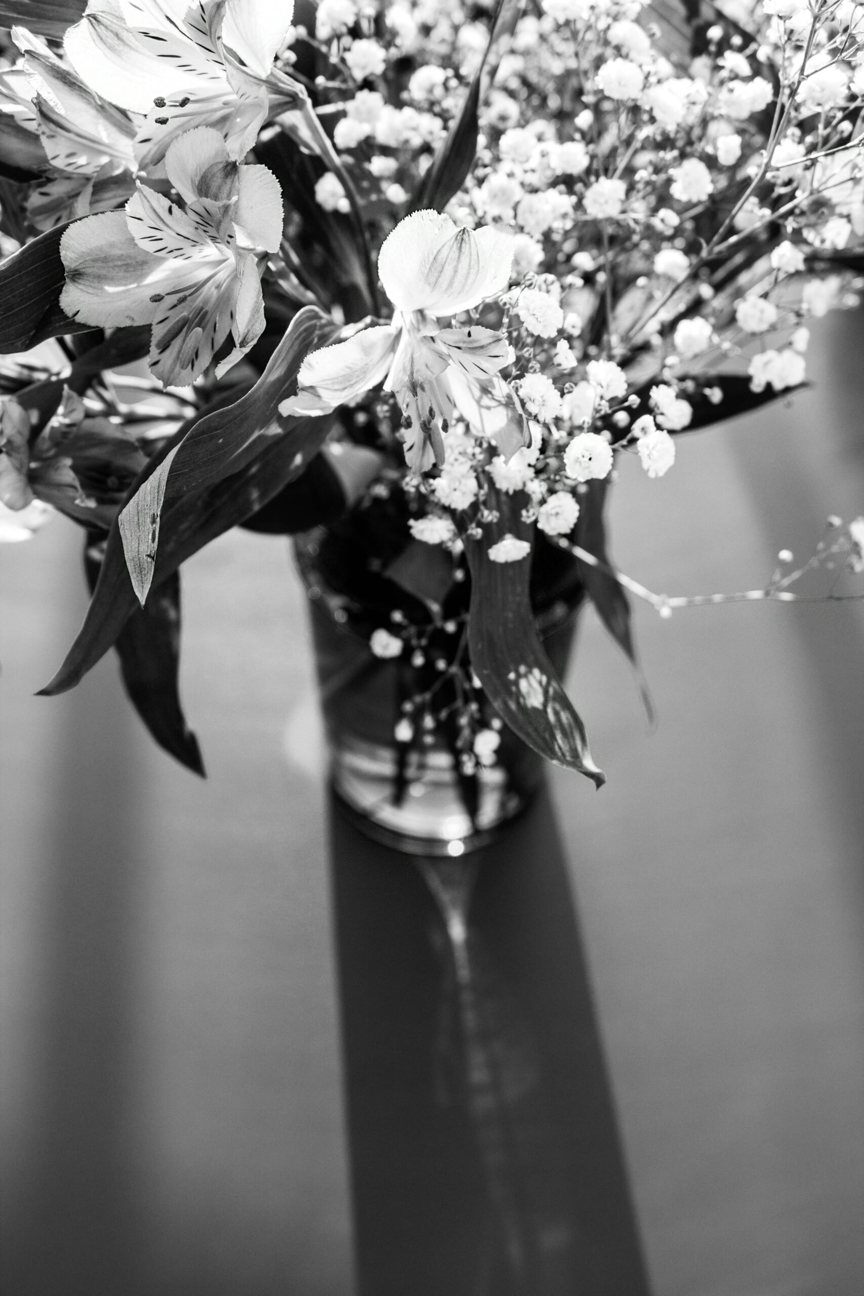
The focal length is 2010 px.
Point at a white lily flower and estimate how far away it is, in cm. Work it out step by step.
Location: (417, 336)
Opposite edges: (329, 411), (485, 227)
Size in the image = √((485 − 329)² + (411 − 227)²) = 241 px
Real size ≈ 5.6 cm
Depth = focal length × real size / size in the image = 2010 × 5.6 / 241 = 46.7 cm
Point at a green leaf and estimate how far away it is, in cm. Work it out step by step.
Location: (210, 486)
Opposite edges: (43, 692), (334, 327)
Size in the image = √((334 − 43)² + (692 − 327)²) = 467 px
Real size ≈ 12.6 cm
Depth = focal length × real size / size in the image = 2010 × 12.6 / 467 = 54.2 cm
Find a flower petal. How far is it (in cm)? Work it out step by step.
Location: (443, 265)
Opposite edges: (378, 266), (512, 260)
Size in the image = √((512 − 378)² + (266 − 260)²) = 134 px
Real size ≈ 3.1 cm
Depth = focal length × real size / size in the image = 2010 × 3.1 / 134 = 46.5 cm
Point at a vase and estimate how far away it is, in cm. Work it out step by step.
Location: (382, 687)
Opposite edges: (372, 511), (455, 855)
Size in the image = √((455 − 372)² + (855 − 511)²) = 354 px
Real size ≈ 13.2 cm
Depth = focal length × real size / size in the image = 2010 × 13.2 / 354 = 74.9 cm
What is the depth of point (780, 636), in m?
0.875
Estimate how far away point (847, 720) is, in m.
0.847
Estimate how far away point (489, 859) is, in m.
0.806
